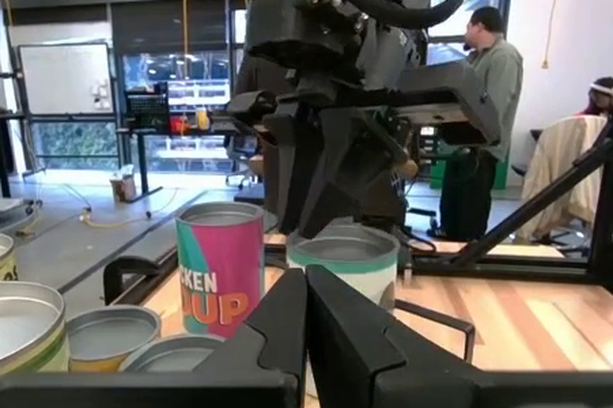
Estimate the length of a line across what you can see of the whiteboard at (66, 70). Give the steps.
Real size ~ 71.9 cm
Edges: (66, 46), (68, 112)
Size in the image = sqrt((68 - 66)**2 + (112 - 46)**2) = 66 px
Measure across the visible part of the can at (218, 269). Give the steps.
Real size ~ 5.8 cm
Edges: (180, 270), (263, 269)
Size in the image = sqrt((263 - 180)**2 + (270 - 269)**2) = 83 px
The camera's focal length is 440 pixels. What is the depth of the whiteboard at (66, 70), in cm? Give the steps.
Distance from the camera = focal length * real size / size in the image = 440 * 71.9 / 66 = 479.3 cm
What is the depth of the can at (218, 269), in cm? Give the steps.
Distance from the camera = focal length * real size / size in the image = 440 * 5.8 / 83 = 30.7 cm
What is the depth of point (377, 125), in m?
0.246
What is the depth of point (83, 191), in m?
4.949
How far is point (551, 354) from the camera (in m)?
0.528
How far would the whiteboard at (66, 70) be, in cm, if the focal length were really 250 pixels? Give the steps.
Distance from the camera = focal length * real size / size in the image = 250 * 71.9 / 66 = 272.3 cm
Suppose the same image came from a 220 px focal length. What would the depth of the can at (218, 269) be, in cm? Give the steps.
Distance from the camera = focal length * real size / size in the image = 220 * 5.8 / 83 = 15.4 cm
